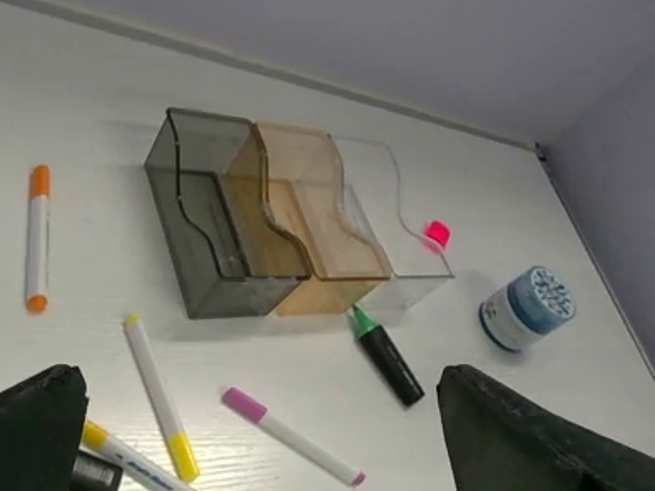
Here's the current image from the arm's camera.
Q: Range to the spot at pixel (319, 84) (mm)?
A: 794 mm
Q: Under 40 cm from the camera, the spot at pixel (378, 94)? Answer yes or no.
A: no
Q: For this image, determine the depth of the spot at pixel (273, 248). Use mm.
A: 532 mm
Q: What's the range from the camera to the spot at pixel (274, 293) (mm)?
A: 489 mm
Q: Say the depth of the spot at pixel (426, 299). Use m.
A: 0.658 m
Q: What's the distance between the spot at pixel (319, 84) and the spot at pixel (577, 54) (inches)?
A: 14.2 in
